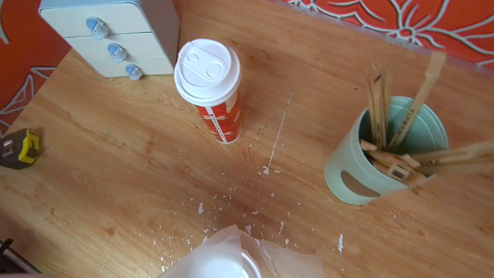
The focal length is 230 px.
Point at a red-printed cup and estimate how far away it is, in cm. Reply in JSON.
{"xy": [207, 67], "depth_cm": 29.2}
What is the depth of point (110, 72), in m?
0.506
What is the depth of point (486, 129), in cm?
42.0
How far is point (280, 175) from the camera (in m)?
0.428
